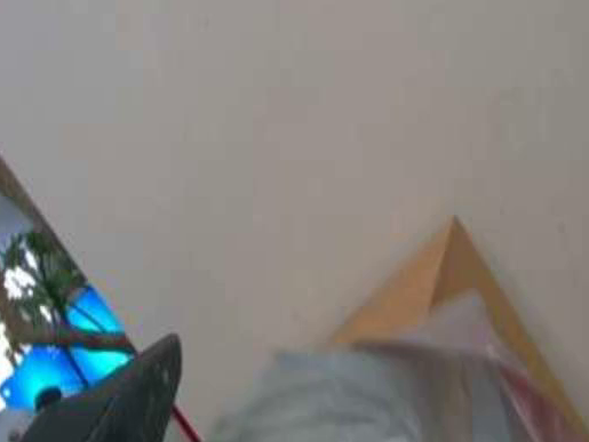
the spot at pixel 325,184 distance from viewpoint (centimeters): 76.5
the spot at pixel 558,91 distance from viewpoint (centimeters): 63.0
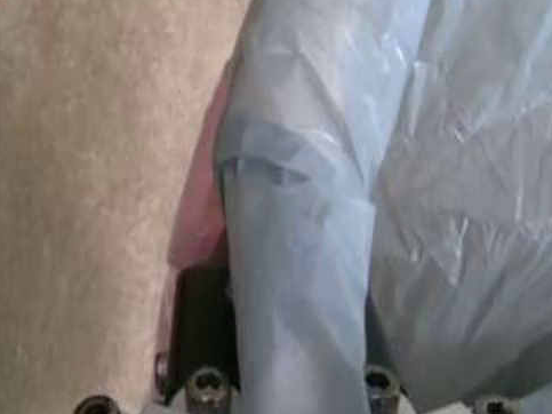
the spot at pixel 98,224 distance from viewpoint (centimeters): 51.7
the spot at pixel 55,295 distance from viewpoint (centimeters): 46.6
